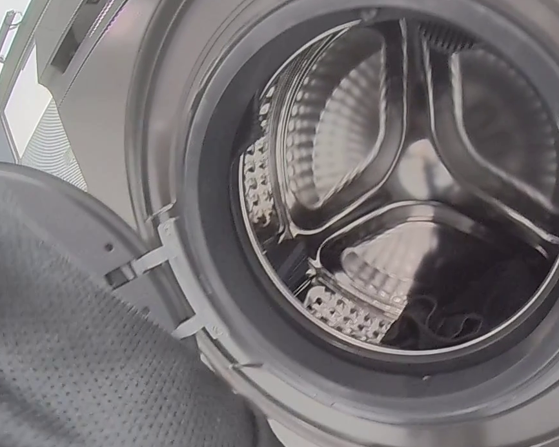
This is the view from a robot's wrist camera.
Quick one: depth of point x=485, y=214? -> about 41.4 centimetres
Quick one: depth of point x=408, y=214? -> about 47.3 centimetres
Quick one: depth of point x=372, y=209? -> about 50.7 centimetres
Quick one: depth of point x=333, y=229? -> about 56.3 centimetres
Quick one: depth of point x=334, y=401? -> about 27.1 centimetres
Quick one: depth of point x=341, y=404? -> about 26.7 centimetres
